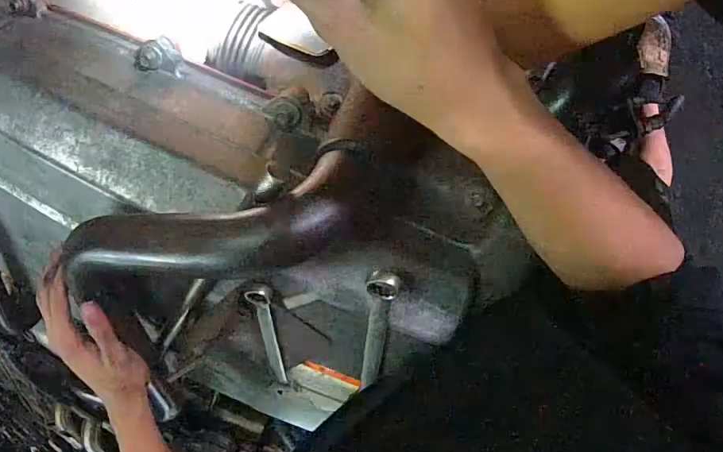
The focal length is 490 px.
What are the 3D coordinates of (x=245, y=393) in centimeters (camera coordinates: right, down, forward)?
(-12.8, 19.0, 51.7)

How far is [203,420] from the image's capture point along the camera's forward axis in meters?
1.147

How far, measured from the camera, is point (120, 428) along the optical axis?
1.256 ft

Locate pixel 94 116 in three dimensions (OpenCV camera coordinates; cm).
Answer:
(-22.1, -8.7, 35.2)

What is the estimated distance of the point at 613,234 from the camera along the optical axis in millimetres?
260

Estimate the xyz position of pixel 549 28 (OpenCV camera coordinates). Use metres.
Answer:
(0.101, -0.102, 0.230)

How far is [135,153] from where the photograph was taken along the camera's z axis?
0.354 m

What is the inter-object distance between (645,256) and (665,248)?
0.023m

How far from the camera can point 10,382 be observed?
1.010 metres

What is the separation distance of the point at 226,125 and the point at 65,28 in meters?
0.212

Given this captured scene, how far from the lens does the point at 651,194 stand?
2.055ft

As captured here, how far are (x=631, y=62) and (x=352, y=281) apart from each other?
3.134ft

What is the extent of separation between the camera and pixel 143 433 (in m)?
0.395

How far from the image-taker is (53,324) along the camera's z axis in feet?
1.216

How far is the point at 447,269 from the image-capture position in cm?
39.4
